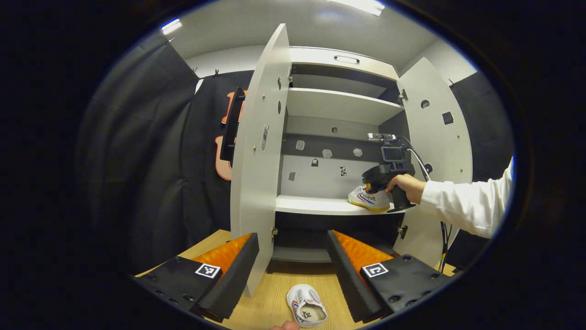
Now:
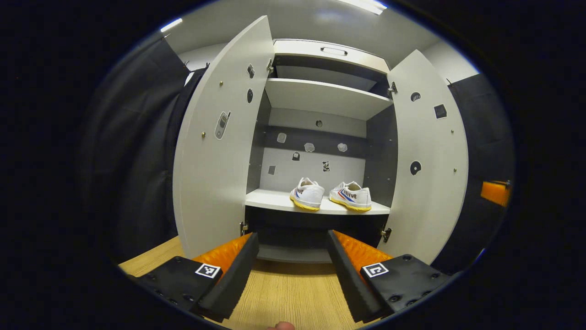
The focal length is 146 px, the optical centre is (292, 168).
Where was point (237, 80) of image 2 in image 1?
[272, 92]
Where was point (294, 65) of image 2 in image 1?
[308, 73]
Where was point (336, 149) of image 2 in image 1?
[352, 154]
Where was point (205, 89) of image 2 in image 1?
[254, 104]
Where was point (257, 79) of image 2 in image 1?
[283, 89]
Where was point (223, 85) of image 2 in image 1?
[264, 98]
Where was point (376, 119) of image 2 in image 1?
[387, 124]
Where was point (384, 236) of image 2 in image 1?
[401, 233]
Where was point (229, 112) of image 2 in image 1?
[268, 125]
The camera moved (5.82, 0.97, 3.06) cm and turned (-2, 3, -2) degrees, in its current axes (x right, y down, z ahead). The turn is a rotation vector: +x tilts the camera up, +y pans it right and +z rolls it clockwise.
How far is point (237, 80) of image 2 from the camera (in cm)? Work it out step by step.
In image 1: (272, 92)
Lens distortion: too large to triangulate
Estimated depth: about 22.5 cm
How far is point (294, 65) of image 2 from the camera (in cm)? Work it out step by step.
In image 1: (308, 73)
Lens distortion: too large to triangulate
Estimated depth: about 49.4 cm
